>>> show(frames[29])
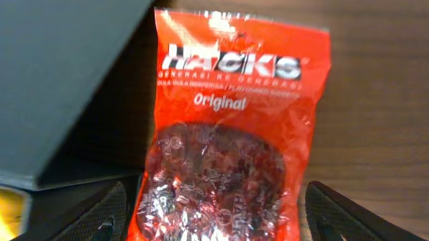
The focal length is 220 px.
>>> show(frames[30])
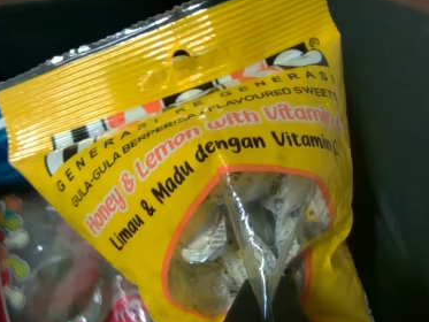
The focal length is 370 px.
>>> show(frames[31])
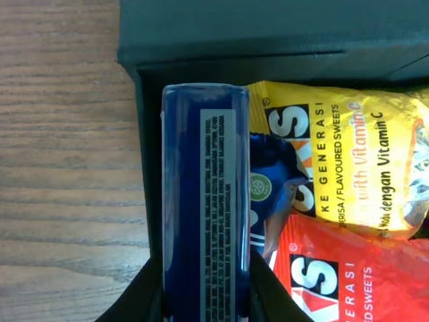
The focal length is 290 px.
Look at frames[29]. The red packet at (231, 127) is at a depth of 4.7 inches.
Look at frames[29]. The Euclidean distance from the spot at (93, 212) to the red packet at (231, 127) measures 2.9 inches.
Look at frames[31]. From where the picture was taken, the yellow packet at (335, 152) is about 4.8 inches away.
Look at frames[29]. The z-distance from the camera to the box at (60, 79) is 4.3 inches.
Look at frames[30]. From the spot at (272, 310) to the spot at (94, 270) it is 4.6 inches.
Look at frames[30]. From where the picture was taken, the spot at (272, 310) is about 2.9 inches away.
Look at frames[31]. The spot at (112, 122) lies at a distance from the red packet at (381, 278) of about 6.2 inches.
